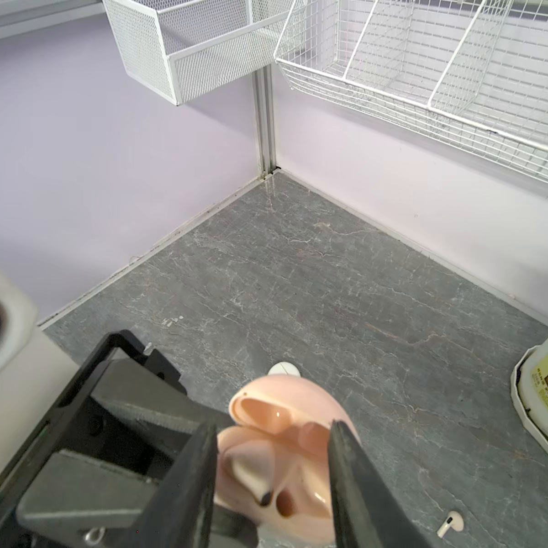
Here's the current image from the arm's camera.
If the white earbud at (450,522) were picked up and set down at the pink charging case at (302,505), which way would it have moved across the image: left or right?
left
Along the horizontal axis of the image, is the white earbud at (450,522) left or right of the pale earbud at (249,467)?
right
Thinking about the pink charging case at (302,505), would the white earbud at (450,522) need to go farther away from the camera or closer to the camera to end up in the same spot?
closer
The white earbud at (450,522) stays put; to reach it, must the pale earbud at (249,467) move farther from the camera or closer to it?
farther
